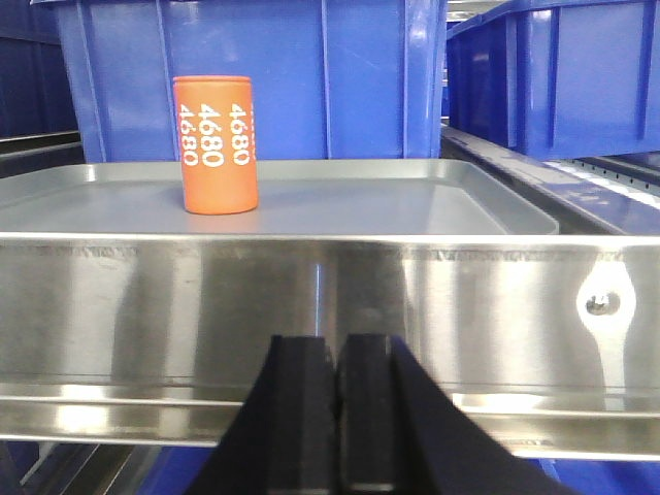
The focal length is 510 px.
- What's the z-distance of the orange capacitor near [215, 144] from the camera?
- Somewhere near 29.8 cm.
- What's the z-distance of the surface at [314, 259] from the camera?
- Somewhere near 20.3 cm.
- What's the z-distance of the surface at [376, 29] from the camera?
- Somewhere near 42.2 cm.
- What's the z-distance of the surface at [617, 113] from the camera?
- Somewhere near 55.4 cm.
